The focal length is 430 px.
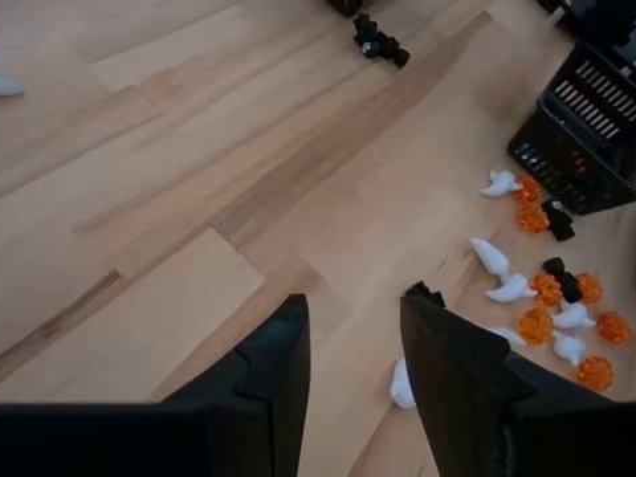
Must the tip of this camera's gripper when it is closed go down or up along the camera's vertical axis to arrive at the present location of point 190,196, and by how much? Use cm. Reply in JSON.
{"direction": "up", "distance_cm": 4.3}

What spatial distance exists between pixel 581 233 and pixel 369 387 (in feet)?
0.805

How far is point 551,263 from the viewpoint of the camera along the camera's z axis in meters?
0.311

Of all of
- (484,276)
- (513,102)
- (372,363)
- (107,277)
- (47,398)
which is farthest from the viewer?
(513,102)

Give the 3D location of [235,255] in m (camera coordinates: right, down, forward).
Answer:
(-0.044, 0.009, 0.230)

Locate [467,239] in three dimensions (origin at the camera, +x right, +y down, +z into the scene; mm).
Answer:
(105, 1, 300)

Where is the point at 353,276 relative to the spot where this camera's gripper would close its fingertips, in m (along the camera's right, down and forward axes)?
(0.009, 0.002, 0.143)

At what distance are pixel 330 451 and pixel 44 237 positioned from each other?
167 mm

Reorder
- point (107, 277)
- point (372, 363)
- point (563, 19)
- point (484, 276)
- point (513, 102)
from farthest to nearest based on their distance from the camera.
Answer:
point (563, 19) → point (513, 102) → point (484, 276) → point (372, 363) → point (107, 277)

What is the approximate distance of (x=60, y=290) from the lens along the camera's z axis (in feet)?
0.628

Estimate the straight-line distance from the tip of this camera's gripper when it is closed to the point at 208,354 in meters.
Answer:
0.118

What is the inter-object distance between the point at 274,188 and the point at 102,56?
0.129 metres

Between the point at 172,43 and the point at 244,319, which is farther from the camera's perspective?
the point at 172,43

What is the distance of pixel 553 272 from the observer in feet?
1.020

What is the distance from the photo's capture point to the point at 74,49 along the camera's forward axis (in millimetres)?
250

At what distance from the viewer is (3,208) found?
0.198m

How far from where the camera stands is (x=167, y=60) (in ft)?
0.892

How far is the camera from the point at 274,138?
0.276 m

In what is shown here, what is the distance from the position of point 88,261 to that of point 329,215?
0.438ft

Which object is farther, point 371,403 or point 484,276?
point 484,276

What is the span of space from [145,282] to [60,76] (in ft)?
0.429

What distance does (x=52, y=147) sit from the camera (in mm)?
219

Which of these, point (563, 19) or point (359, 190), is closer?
point (359, 190)

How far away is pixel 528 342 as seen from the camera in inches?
10.79

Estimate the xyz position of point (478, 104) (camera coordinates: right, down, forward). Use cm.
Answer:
(14.4, -12.0, 38.1)

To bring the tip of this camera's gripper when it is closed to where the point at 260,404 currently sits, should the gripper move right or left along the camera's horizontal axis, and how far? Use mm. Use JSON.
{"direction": "left", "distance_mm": 19}

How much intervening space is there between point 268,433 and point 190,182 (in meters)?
0.200
